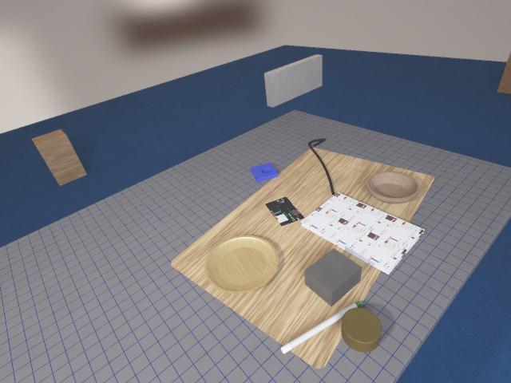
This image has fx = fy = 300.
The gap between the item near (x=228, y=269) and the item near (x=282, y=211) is 0.058 metres.
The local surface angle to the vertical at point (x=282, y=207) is 90 deg.
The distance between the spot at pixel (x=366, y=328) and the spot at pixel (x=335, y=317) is 0.047 metres.
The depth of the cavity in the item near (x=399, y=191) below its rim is 0.021 metres.
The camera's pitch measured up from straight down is 55 deg.
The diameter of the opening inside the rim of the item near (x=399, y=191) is 0.096 metres.
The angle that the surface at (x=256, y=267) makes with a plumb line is 90 deg.
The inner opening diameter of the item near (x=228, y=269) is 0.125 metres.
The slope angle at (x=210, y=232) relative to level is 2 deg.
